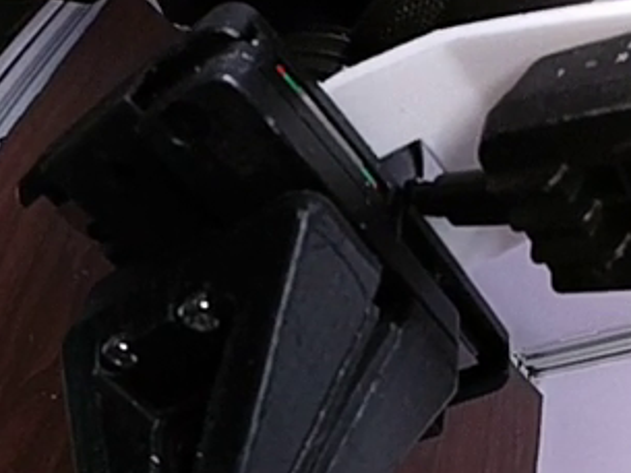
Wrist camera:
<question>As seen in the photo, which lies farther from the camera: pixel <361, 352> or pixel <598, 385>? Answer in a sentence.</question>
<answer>I'd go with pixel <598, 385>.</answer>
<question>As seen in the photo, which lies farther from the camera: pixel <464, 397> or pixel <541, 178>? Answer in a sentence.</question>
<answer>I'd go with pixel <464, 397>.</answer>
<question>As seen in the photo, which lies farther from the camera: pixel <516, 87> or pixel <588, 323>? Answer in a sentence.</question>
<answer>I'd go with pixel <588, 323>.</answer>
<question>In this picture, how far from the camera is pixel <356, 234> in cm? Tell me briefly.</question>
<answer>Roughly 11.5 centimetres.</answer>
